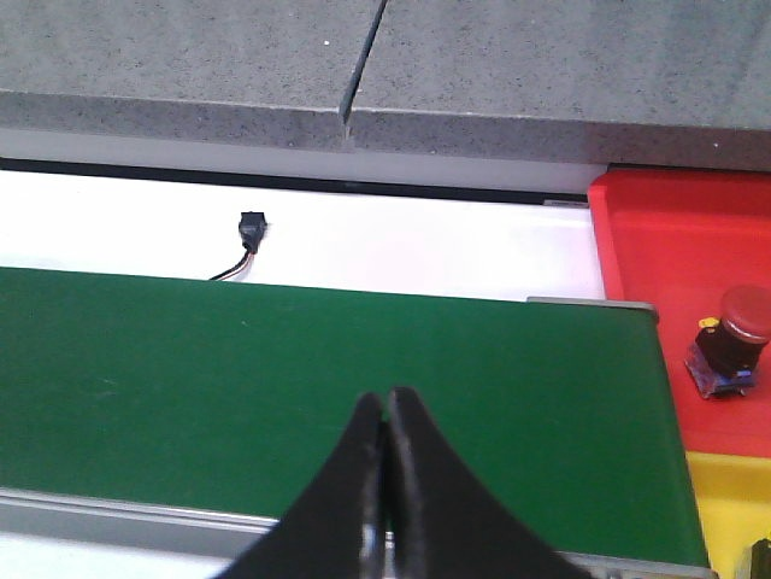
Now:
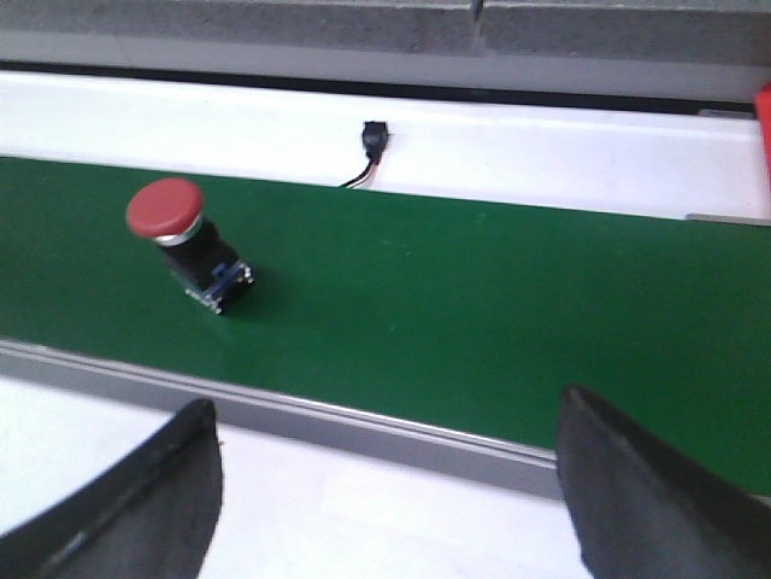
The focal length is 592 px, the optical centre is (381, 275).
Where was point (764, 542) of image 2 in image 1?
on the gripper
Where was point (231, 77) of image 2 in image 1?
[107, 167]
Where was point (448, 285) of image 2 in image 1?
[315, 372]
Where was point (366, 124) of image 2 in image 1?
[244, 215]
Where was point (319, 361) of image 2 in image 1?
[183, 459]
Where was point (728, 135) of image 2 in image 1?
[567, 223]
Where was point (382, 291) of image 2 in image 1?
[250, 381]
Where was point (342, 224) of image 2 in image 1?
[211, 316]
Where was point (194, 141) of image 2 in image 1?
[63, 232]
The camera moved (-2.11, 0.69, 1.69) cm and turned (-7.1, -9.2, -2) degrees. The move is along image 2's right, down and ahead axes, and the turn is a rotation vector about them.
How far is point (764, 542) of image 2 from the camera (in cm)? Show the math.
Same point in image 1: it moves with the camera, so can't triangulate
Estimated depth ≈ 6.5 cm
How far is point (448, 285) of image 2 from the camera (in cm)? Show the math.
Same point in image 1: (315, 372)
Lens distortion: small
Corrected for the turn = (315, 372) rotated by (7.1, 9.2, 2) degrees = (409, 297)
Parallax in x = 409 - 448 = -39 px
Pixels from centre = 409 - 381 = 28 px
Depth = (focal length * move right - pixels from centre * move ahead) / parallax = (592 * (-2.11) - 28 * 1.69) / (-39) = (-1249.12 - 47.32) / (-39) = -1296.44 / (-39) = 33.2 cm
